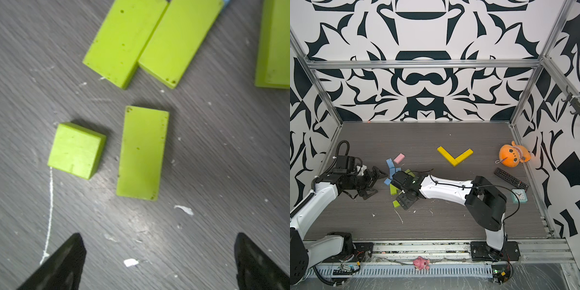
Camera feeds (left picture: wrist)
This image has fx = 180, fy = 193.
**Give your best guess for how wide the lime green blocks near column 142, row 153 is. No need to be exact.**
29 millimetres

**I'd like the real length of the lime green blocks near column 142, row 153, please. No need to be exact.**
58 millimetres

